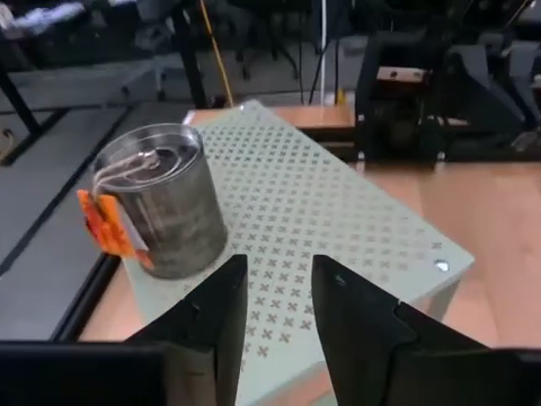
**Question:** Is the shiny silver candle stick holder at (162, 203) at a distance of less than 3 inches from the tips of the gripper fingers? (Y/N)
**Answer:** N.

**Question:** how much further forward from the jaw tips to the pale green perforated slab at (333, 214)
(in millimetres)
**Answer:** 182 millimetres.

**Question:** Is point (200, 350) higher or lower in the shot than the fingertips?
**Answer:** Lower.

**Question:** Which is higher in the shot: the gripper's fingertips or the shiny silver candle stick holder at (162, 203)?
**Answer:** The shiny silver candle stick holder at (162, 203).

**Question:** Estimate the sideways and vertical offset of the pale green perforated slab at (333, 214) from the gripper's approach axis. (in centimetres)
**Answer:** 6.1 centimetres right, then 5.2 centimetres down.

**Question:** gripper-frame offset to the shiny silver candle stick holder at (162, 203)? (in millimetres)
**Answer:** 62 millimetres left, then 21 millimetres down, then 120 millimetres forward.

